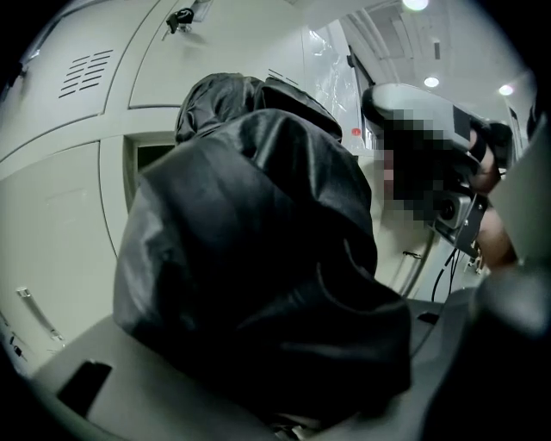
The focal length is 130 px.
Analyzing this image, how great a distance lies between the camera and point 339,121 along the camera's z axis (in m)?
0.380
